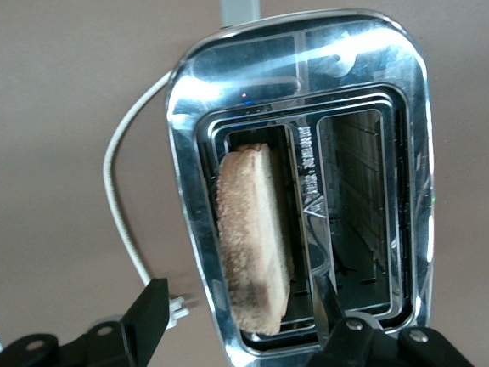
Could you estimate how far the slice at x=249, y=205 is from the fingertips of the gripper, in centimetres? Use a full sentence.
The separation between the fingertips and the slice at x=249, y=205 measures 4.6 centimetres.
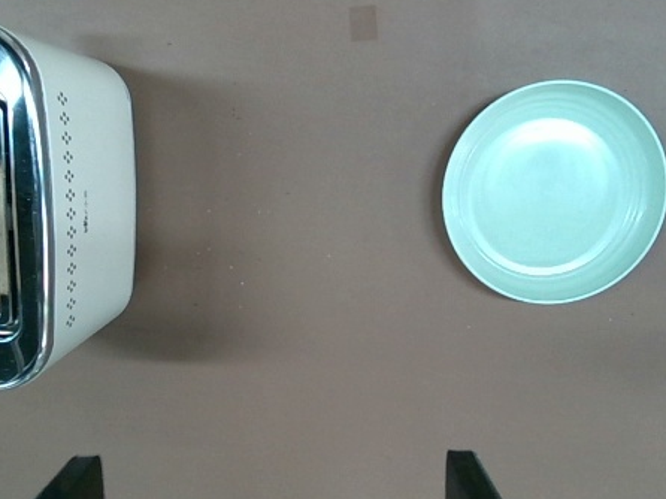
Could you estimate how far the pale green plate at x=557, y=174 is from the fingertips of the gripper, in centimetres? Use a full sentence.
The separation between the fingertips and the pale green plate at x=557, y=174 measures 44.6 centimetres.
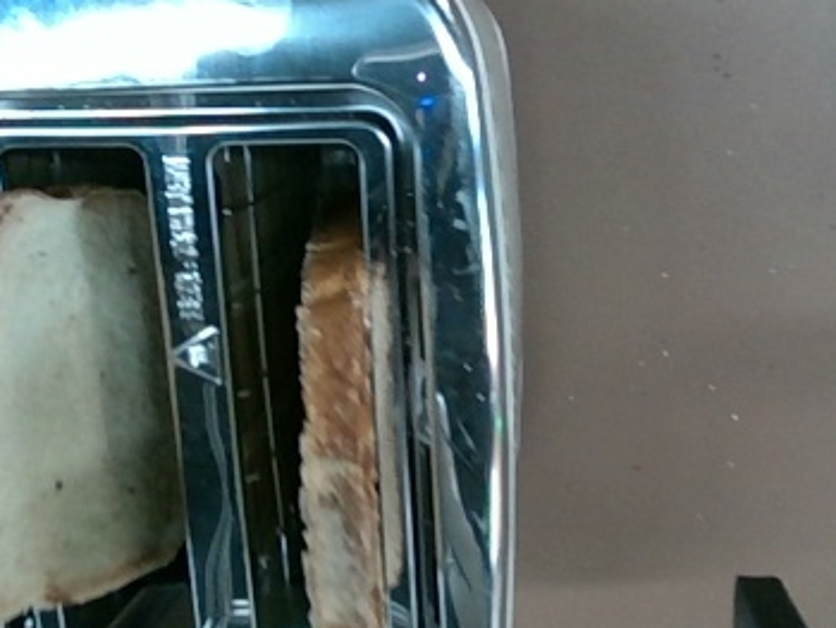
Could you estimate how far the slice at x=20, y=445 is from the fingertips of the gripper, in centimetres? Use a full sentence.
The separation between the fingertips and the slice at x=20, y=445 measures 11.1 centimetres.
